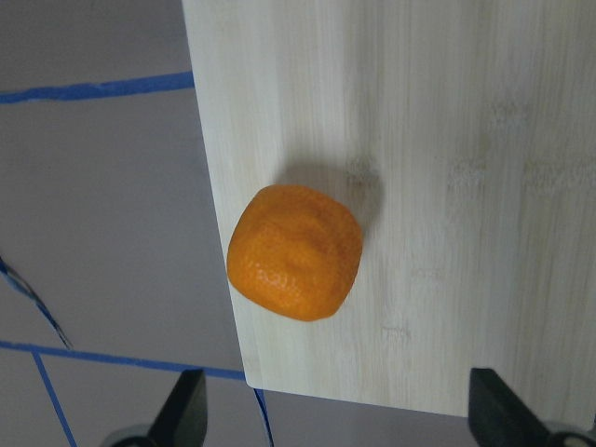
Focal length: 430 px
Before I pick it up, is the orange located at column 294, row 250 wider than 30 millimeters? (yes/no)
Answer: yes
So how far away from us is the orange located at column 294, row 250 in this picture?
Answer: roughly 8.3 inches
